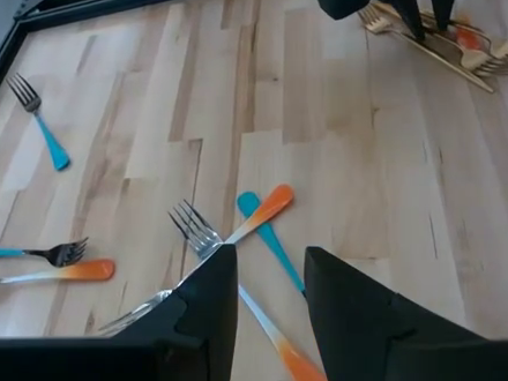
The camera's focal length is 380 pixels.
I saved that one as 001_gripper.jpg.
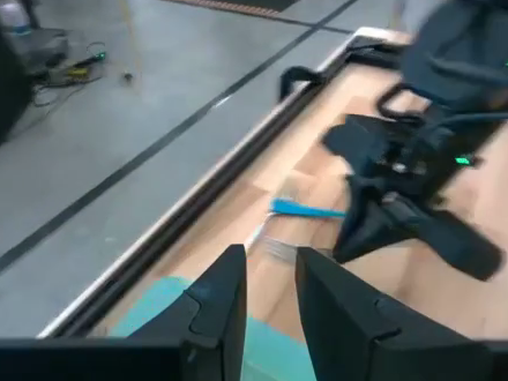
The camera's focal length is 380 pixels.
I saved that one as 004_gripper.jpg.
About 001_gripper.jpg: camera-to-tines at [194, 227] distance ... 35.4 centimetres.
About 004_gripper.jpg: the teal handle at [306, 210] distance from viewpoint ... 44.9 centimetres.
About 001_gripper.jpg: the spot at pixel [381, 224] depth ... 31.5 centimetres.
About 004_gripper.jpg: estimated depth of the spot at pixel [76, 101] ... 236.9 centimetres.
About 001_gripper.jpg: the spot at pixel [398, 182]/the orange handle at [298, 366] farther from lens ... The spot at pixel [398, 182].
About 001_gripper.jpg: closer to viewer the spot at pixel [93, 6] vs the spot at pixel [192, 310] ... The spot at pixel [192, 310].
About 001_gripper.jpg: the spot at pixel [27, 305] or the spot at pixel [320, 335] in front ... The spot at pixel [320, 335].
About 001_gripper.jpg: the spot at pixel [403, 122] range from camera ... 36.2 centimetres.
